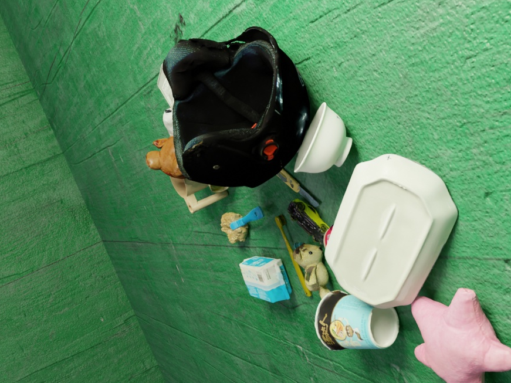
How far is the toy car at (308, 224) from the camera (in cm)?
101.9
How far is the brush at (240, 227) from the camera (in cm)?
123.8
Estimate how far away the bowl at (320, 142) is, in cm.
84.4
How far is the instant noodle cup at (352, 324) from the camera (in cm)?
95.5
